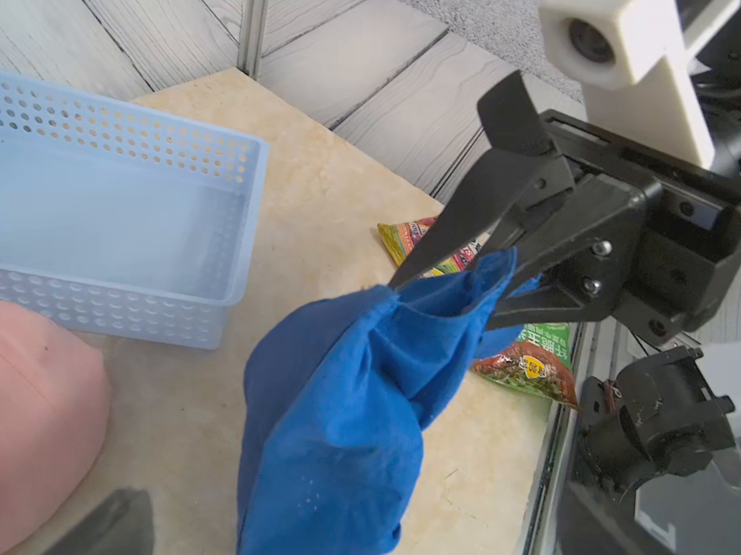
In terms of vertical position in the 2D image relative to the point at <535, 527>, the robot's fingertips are further up.
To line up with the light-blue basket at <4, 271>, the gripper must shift left.
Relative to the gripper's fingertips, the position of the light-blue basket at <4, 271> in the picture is higher.
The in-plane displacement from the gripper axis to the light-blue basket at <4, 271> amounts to 10.0 in to the left and 2.9 in down.
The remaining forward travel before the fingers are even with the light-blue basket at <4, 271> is 9.0 in.
